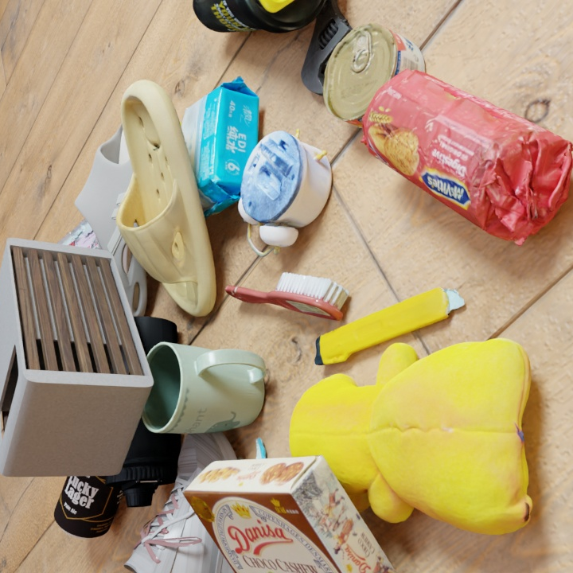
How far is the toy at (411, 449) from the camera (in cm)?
52.3
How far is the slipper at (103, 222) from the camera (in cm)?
89.3
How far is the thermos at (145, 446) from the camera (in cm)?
81.6
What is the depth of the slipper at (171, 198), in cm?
78.0
